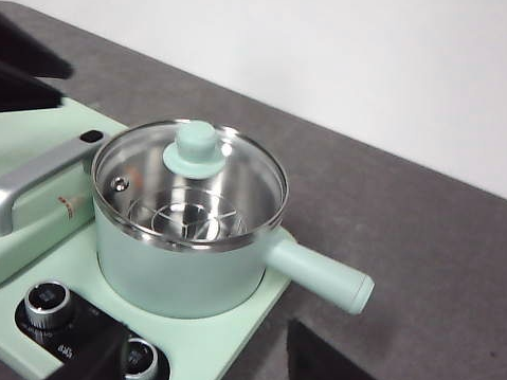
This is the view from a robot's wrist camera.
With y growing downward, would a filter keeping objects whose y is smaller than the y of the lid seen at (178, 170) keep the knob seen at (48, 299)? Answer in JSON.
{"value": "no"}
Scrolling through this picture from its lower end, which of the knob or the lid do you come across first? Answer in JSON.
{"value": "the knob"}
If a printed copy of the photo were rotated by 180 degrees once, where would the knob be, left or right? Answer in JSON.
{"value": "right"}
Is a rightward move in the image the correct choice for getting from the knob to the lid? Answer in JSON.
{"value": "yes"}
